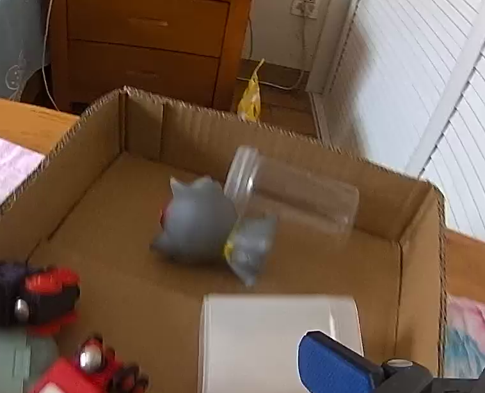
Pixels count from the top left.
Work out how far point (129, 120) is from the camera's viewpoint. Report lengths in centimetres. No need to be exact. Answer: 36 cm.
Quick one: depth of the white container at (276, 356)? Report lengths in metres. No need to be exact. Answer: Maybe 0.22 m.
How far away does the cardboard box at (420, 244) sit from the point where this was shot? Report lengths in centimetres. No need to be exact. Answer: It's roughly 32 cm from the lens.
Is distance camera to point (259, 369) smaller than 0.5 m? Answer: Yes.
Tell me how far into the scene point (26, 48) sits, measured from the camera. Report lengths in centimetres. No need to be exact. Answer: Depth: 95 cm.
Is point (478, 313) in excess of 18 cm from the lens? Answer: Yes.
